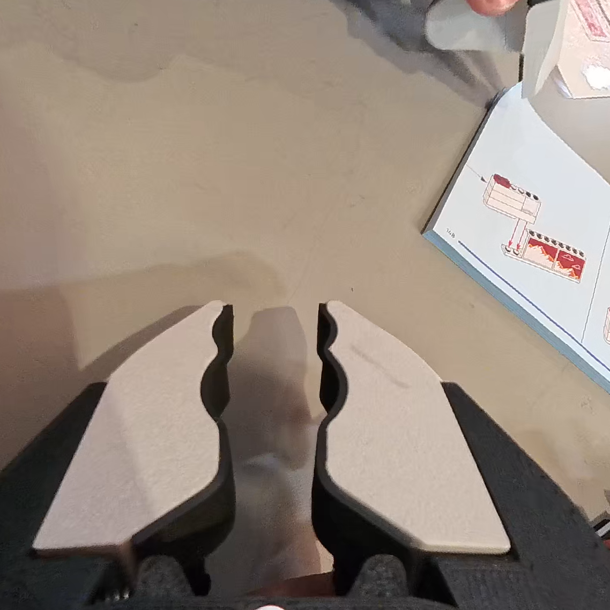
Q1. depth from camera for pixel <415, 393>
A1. Around 9.2 centimeters

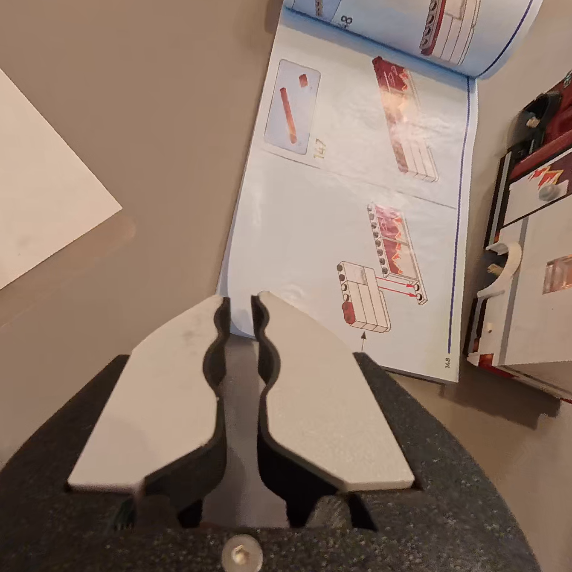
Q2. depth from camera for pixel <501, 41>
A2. Around 21.6 centimeters

